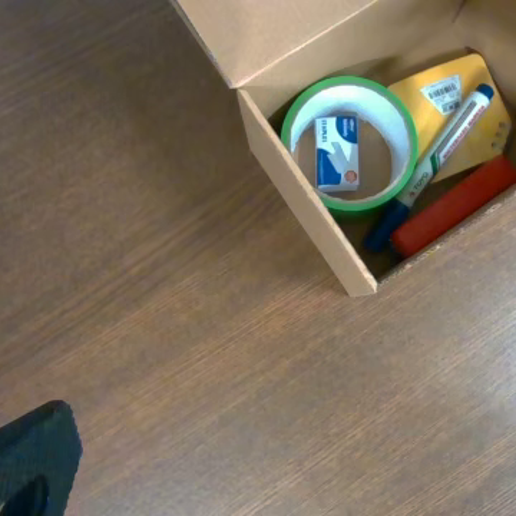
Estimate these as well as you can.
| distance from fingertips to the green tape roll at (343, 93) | 263 mm. |
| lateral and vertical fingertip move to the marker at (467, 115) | 114 mm to the right; 17 mm up. |
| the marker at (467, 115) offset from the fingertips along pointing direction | 277 mm. |
